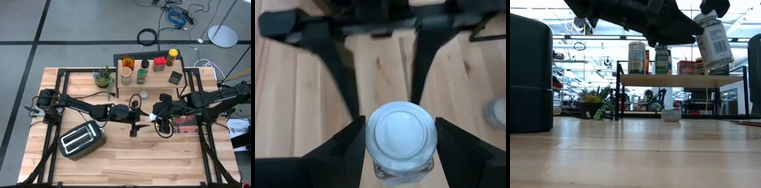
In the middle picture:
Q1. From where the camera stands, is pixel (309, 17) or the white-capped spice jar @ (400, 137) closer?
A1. The white-capped spice jar @ (400, 137).

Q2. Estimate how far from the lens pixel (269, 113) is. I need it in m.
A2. Approx. 0.333m.

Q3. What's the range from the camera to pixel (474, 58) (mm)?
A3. Approx. 356mm.

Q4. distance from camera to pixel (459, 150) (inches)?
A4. Approx. 2.9in.

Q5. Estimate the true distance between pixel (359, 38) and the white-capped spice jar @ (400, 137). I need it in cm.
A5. Approx. 31.8cm.

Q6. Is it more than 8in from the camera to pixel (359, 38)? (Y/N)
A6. Y.

